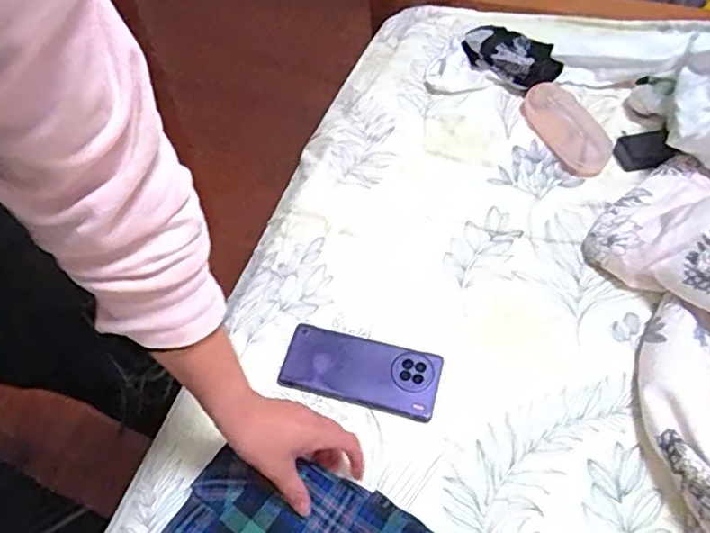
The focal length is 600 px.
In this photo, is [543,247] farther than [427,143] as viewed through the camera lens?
No

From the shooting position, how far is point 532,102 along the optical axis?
34.22 inches

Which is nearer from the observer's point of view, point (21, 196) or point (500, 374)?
point (21, 196)

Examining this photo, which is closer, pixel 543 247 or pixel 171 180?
pixel 171 180

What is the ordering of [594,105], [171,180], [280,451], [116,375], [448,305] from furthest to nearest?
1. [594,105]
2. [448,305]
3. [116,375]
4. [280,451]
5. [171,180]

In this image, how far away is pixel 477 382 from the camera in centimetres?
64.9

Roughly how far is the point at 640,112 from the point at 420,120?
30.6 centimetres

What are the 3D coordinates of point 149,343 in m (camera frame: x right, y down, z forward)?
(-0.144, 0.054, 0.419)

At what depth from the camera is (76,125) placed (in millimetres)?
291

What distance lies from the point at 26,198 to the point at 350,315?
41.3 centimetres

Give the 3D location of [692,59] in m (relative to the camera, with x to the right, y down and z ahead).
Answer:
(0.457, -0.280, 0.834)

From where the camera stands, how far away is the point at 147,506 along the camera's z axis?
587 mm

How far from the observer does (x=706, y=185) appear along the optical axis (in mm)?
780

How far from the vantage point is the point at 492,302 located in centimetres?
71.1

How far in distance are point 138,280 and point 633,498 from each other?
1.641ft

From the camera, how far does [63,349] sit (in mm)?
583

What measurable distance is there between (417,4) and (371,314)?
673mm

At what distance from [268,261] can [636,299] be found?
1.421 ft

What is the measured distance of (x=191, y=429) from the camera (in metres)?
0.64

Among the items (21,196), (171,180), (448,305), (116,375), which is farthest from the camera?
(448,305)

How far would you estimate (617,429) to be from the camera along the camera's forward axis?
62.2 cm

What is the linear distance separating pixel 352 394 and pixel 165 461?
204mm

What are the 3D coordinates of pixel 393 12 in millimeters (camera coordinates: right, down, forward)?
(71, -472, 1125)
